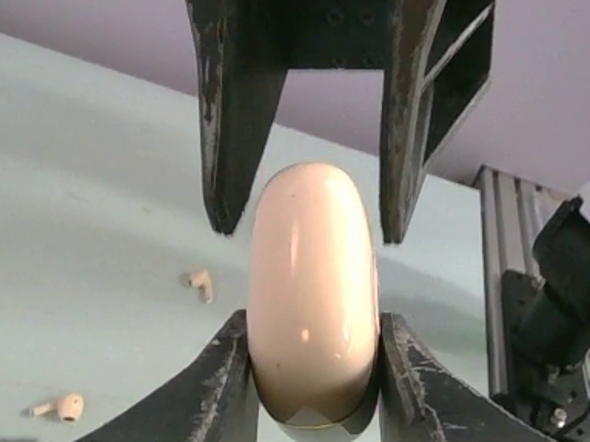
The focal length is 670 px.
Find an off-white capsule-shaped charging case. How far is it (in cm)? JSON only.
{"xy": [310, 311], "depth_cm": 11.1}
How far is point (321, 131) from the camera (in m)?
0.839
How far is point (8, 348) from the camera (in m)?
0.450
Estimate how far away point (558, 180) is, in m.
0.846
